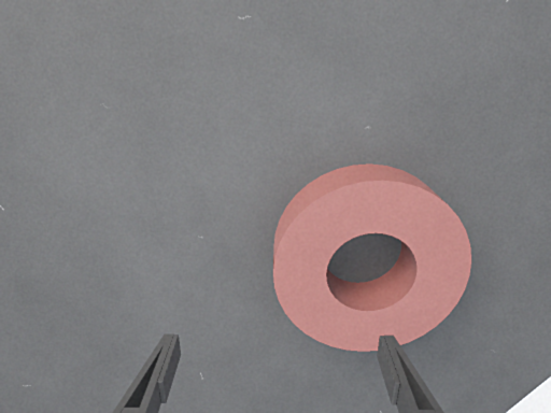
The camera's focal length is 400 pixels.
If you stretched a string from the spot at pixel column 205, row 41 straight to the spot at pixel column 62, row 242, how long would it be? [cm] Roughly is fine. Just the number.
10

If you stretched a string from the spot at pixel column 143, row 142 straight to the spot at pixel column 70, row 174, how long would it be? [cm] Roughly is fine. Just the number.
3

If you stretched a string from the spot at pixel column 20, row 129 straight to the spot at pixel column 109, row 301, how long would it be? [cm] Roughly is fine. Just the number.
8

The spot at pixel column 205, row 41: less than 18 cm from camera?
yes

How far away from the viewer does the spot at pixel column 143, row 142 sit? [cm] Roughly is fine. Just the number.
14

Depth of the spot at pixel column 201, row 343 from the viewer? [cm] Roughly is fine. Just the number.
18

